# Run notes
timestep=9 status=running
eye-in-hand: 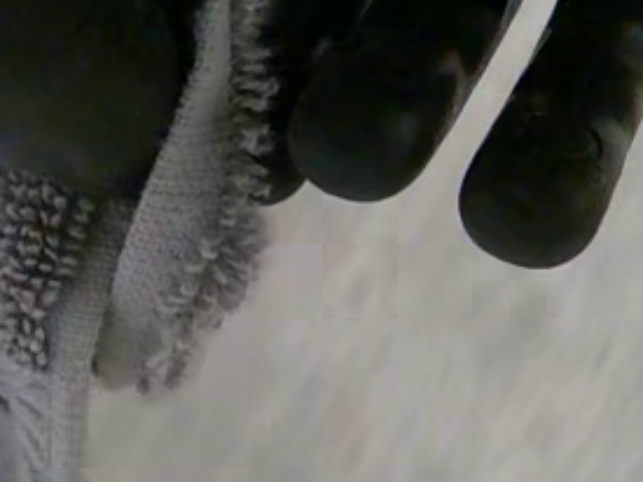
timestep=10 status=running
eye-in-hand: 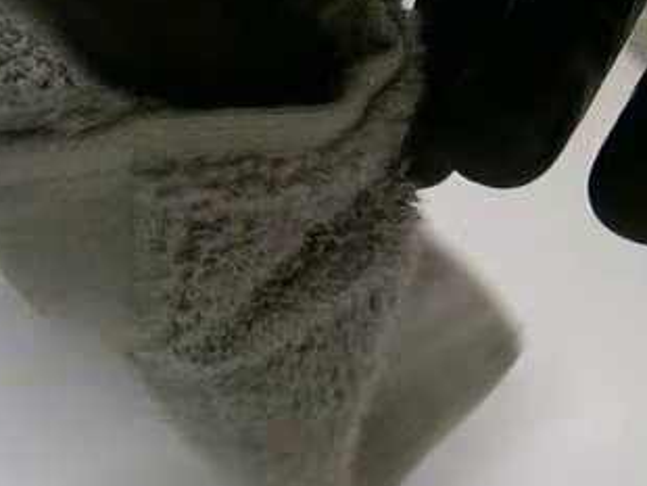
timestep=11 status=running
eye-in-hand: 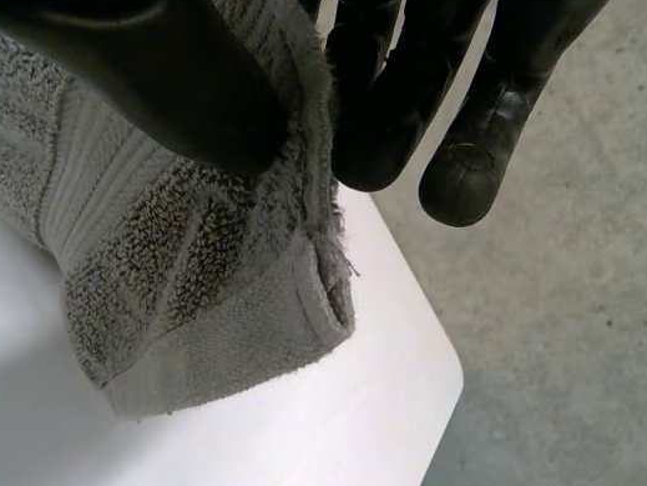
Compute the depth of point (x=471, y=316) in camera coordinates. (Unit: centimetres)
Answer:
74.5 cm.
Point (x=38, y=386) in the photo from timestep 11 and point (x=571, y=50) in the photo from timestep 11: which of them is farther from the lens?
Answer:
Point (x=571, y=50) in the photo from timestep 11 is the farther one.
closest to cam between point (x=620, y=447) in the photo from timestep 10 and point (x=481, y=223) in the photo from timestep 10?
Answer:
It looks like point (x=620, y=447) in the photo from timestep 10 is nearer.
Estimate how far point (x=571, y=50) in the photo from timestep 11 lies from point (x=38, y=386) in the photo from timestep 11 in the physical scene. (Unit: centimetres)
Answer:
Straight line: 65.4 cm.
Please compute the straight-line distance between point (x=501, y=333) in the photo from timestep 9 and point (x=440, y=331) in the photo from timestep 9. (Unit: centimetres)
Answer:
About 3.5 cm apart.
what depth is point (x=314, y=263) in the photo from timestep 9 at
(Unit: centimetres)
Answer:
Point (x=314, y=263) in the photo from timestep 9 sits about 58.6 cm away.
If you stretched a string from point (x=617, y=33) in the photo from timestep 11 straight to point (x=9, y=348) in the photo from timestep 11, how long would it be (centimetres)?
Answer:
They're about 68.1 cm apart.
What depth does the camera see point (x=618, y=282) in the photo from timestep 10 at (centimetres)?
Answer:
It's roughly 51.7 cm from the lens.
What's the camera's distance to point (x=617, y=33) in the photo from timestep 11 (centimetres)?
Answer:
Roughly 57.8 cm from the viewpoint.
